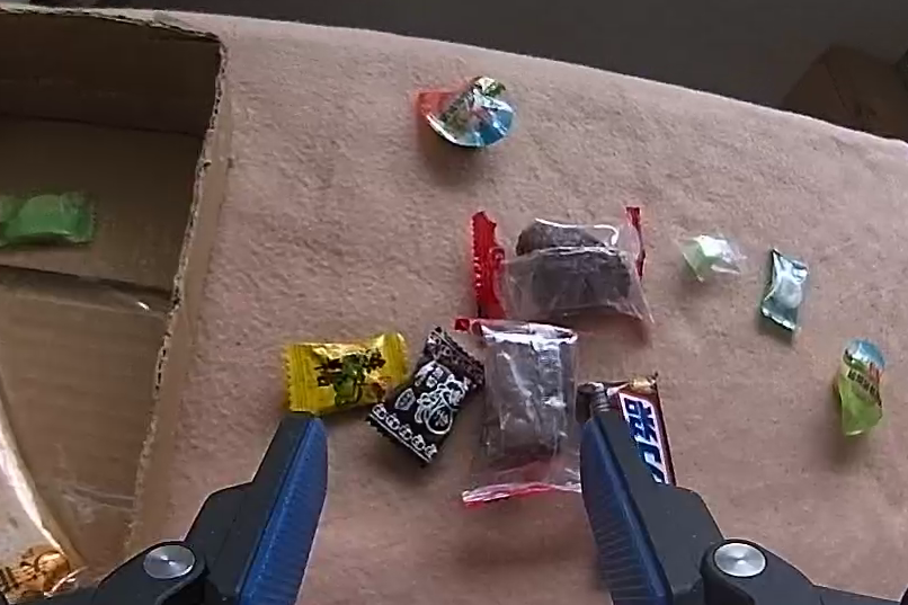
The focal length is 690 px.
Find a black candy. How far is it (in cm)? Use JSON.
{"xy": [429, 412], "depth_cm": 25.1}
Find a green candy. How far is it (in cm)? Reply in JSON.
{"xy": [43, 221], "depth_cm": 24.7}
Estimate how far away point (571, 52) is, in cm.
93.5
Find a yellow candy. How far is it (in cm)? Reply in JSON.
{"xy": [345, 372], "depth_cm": 25.1}
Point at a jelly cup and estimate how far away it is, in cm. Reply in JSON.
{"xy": [468, 114], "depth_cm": 31.1}
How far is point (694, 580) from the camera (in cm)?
7.2
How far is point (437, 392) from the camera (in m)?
0.254
